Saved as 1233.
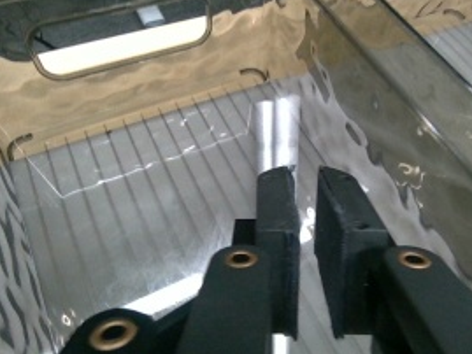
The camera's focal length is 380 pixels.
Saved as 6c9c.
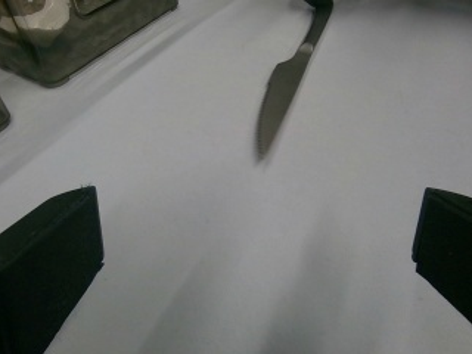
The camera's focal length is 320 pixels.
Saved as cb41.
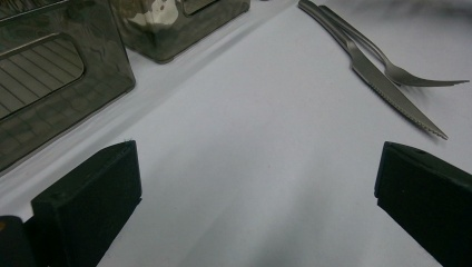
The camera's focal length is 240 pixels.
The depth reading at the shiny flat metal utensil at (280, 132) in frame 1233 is 8.6 inches.
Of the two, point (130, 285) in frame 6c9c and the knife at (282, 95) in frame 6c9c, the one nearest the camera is point (130, 285) in frame 6c9c.
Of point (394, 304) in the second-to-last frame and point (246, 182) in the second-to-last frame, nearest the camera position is point (394, 304) in the second-to-last frame.
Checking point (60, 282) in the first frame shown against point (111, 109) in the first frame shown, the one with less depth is point (60, 282) in the first frame shown.
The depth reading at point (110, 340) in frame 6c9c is 4.7 inches.
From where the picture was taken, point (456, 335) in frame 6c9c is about 5.2 inches away.
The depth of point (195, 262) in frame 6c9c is 5.5 inches.
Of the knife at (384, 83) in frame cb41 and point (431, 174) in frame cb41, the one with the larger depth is the knife at (384, 83) in frame cb41.
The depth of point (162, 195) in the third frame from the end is 7.7 inches.
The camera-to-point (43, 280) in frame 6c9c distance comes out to 2.6 inches.
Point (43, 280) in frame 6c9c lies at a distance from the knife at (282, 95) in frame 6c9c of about 7.4 inches.
